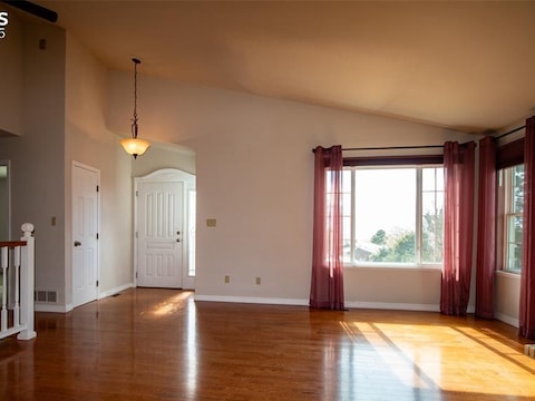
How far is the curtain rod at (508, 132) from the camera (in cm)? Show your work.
Opposite edges: (495, 139), (525, 126)
True size ≈ 39.7 cm
Apparent size = √((525 − 495)² + (139 − 126)²) = 33 px
Focal length ≈ 360 px
Distance = focal length × true size ÷ apparent size = 360 × 39.7 ÷ 33 = 433.1 cm
